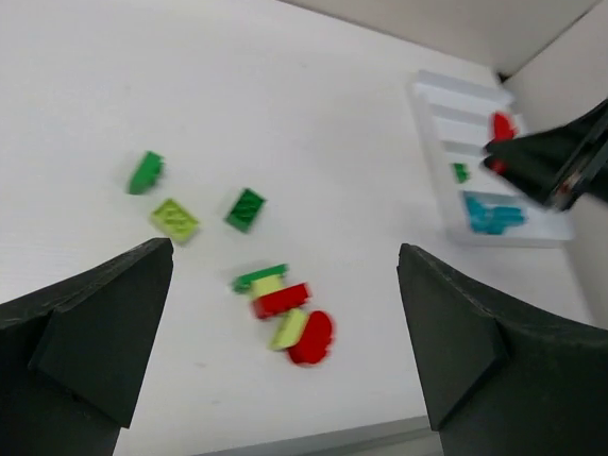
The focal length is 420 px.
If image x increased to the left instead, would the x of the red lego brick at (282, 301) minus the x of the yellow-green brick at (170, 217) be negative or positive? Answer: negative
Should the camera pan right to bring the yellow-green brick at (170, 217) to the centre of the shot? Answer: no
